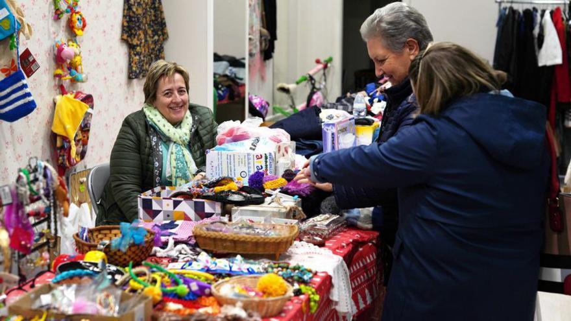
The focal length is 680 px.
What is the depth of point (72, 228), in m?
3.865
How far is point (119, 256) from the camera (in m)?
2.129
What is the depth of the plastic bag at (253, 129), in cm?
331.4
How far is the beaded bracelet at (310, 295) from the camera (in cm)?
203.3
